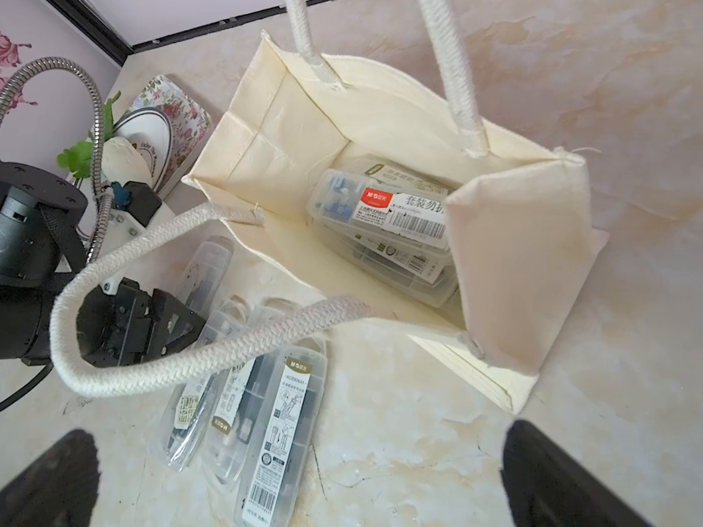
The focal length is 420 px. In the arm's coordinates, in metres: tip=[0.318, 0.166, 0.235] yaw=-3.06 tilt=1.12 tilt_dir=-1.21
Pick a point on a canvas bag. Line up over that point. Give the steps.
Canvas bag: pixel (316, 109)
Spot straight below the gripper: (481, 490)
Gap right in the image ≈ -0.056 m
Gap up in the image ≈ 0.240 m
Image right, in the arm's axes = (cos(yaw), sin(yaw)) = (cos(-3.06), sin(-3.06)) = (-0.997, -0.082)
Image up, in the arm's axes = (-sin(yaw), cos(yaw)) = (0.082, -0.997)
Move = gap right × image right + gap up × image up = -0.056 × (-0.997, -0.082) + 0.240 × (0.082, -0.997) = (0.076, -0.235) m
Goal = tip + move = (0.318, 0.166) + (0.076, -0.235) = (0.394, -0.069) m
Length of the move = √(0.076² + (-0.235)²) = 0.247 m
Already lined up (within 0.02 m)? 0.247 ≥ 0.02, so no
